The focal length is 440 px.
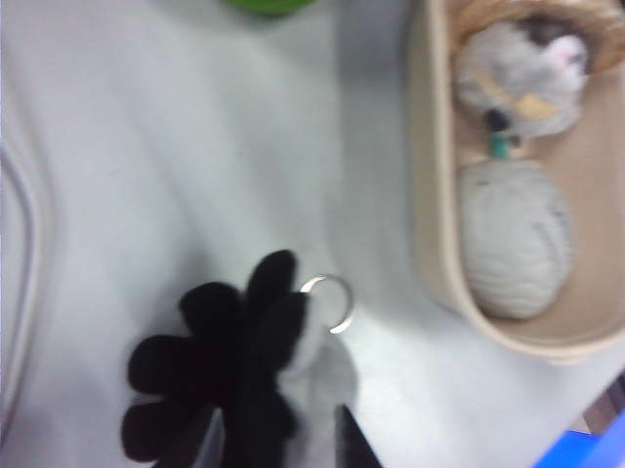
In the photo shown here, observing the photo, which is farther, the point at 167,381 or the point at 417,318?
the point at 417,318

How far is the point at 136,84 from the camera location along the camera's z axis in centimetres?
17.6

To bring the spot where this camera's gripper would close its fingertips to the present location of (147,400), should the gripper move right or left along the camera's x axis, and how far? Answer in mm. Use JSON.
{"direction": "left", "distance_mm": 53}

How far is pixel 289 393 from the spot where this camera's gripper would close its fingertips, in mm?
24

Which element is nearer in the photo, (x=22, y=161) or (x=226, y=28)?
(x=22, y=161)

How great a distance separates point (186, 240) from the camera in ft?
0.578

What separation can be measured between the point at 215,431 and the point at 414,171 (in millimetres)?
150

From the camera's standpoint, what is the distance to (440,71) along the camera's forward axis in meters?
0.173

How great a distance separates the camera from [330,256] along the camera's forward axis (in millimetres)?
198

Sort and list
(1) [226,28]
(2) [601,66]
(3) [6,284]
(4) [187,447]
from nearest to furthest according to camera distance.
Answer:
(4) [187,447] < (3) [6,284] < (1) [226,28] < (2) [601,66]

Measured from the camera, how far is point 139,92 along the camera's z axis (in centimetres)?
17.6

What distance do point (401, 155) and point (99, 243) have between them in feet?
0.458

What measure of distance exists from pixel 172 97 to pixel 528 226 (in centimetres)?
15.2

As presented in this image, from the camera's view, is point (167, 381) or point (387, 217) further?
point (387, 217)

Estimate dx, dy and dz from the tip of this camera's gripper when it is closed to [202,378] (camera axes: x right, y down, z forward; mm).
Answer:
(-32, 12, 60)

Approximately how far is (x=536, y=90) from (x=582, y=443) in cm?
18.6

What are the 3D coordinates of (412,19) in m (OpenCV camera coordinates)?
(0.042, -0.099, 0.204)

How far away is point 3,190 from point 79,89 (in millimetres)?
46

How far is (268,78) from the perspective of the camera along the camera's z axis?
0.197 m

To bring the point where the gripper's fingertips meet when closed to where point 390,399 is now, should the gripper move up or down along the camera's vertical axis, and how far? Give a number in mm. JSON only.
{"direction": "down", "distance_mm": 36}

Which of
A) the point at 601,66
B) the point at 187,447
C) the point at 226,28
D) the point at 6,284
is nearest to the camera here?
the point at 187,447

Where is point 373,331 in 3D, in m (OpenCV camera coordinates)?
(0.024, 0.044, 0.201)

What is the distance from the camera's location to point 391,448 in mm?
198

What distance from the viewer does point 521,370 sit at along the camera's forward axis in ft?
0.750

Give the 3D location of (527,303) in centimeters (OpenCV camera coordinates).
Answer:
(8.8, 2.9, 18.9)

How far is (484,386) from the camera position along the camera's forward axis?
21.9 centimetres

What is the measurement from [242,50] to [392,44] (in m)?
0.078
